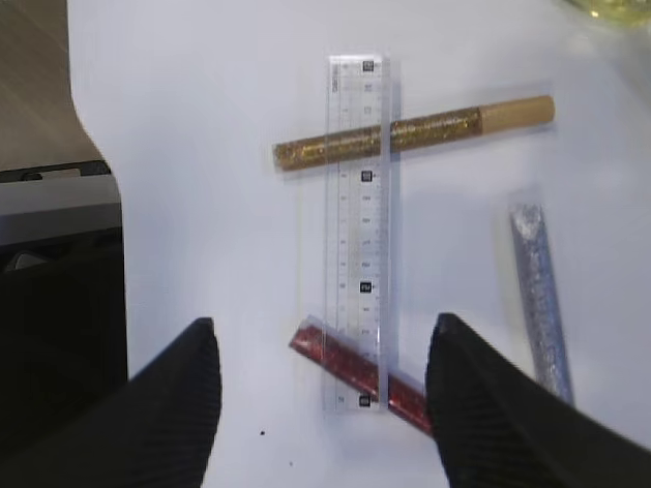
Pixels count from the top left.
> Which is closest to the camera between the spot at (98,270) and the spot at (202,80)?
The spot at (202,80)
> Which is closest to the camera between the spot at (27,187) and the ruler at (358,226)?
The ruler at (358,226)
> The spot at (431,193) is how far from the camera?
9.6in
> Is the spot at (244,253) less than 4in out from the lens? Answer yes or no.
No
